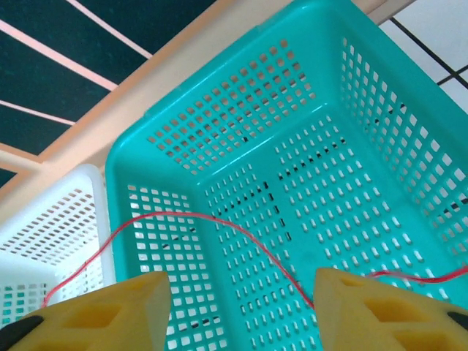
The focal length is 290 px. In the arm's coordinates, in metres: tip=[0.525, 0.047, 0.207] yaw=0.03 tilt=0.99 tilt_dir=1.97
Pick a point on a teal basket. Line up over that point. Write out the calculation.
Teal basket: pixel (311, 138)
Going straight down, the gripper lands at: (350, 299)
Gap right in the picture ≈ -0.011 m
Gap up in the picture ≈ 0.155 m
Picture right, in the arm's axes = (cos(yaw), sin(yaw)) = (cos(0.03), sin(0.03)) = (1.000, 0.030)
Picture up, in the arm's axes = (-sin(yaw), cos(yaw)) = (-0.030, 1.000)
Move = gap right · picture right + gap up · picture up = -0.011 · (1.000, 0.030) + 0.155 · (-0.030, 1.000) = (-0.016, 0.155) m
Target = tip + move = (0.525, 0.047) + (-0.016, 0.155) = (0.509, 0.202) m
Length of the move = √((-0.016)² + 0.155²) = 0.156 m
Lined up before the move (within 0.02 m)? 0.156 ≥ 0.02, so no
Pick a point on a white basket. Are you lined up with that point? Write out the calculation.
White basket: pixel (47, 240)
Going straight down, the gripper lands at: (350, 299)
Gap right in the picture ≈ -0.366 m
Gap up in the picture ≈ 0.082 m
Picture right, in the arm's axes = (cos(yaw), sin(yaw)) = (cos(0.03), sin(0.03)) = (1.000, 0.030)
Picture up, in the arm's axes = (-sin(yaw), cos(yaw)) = (-0.030, 1.000)
Move = gap right · picture right + gap up · picture up = -0.366 · (1.000, 0.030) + 0.082 · (-0.030, 1.000) = (-0.368, 0.071) m
Target = tip + move = (0.525, 0.047) + (-0.368, 0.071) = (0.157, 0.118) m
Length of the move = √((-0.368)² + 0.071²) = 0.375 m
Lined up (within 0.02 m)? 0.375 ≥ 0.02, so no
